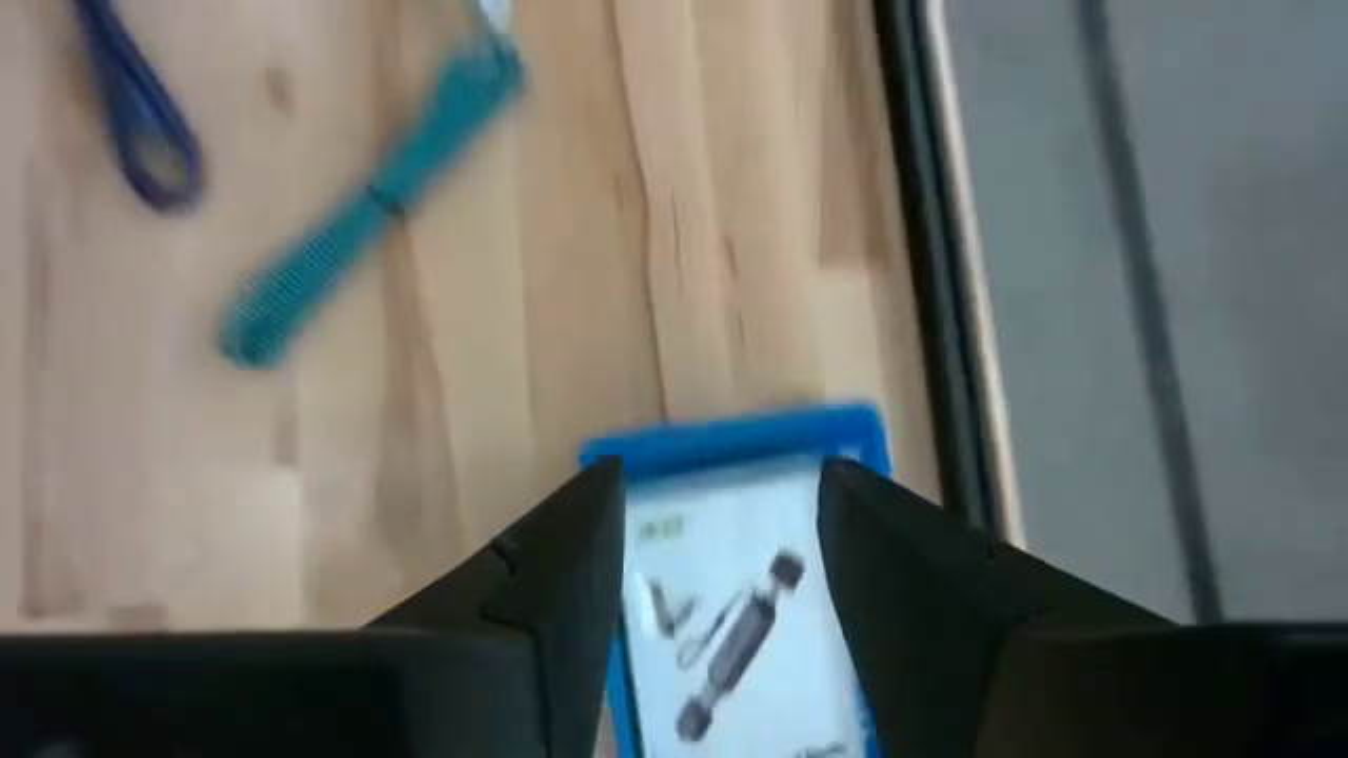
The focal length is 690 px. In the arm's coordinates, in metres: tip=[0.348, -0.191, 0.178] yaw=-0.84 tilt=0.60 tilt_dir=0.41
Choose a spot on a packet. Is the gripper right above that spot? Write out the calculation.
Packet: pixel (725, 611)
Where the gripper would land: (603, 503)
Offset right in the picture ≈ 0.043 m
Offset up in the picture ≈ -0.039 m
Picture right, in the arm's axes = (cos(yaw), sin(yaw)) = (cos(-0.84), sin(-0.84)) = (0.667, -0.745)
Picture up, in the arm's axes = (-sin(yaw), cos(yaw)) = (0.745, 0.667)
Move = offset right * picture right + offset up * picture up = 0.043 * (0.667, -0.745) + (-0.039) * (0.745, 0.667) = (0.000, -0.058) m
New position = tip + move = (0.348, -0.191) + (0.000, -0.058) = (0.348, -0.249) m
Distance to move = sqrt(0.000^2 + (-0.058)^2) = 0.058 m
Lined up (within 0.02 m)? 0.058 >= 0.02, so no
